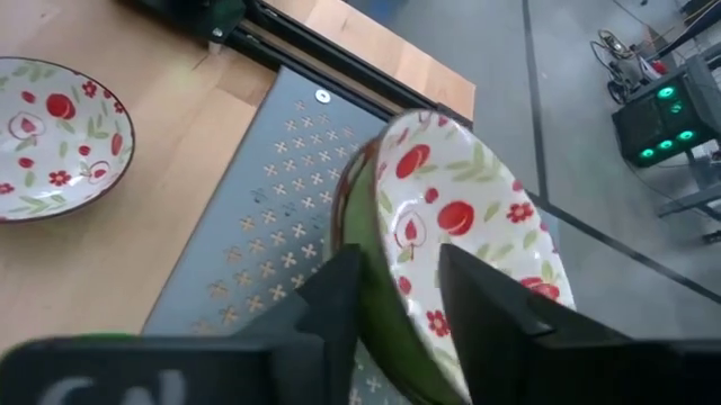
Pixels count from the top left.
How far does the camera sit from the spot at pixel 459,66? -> 2.26 m
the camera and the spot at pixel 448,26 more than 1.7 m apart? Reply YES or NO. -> YES
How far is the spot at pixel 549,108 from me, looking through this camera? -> 2.57 m
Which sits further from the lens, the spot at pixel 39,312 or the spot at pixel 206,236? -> the spot at pixel 39,312
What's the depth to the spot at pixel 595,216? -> 2.24 m
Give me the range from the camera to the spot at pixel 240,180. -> 0.18 m
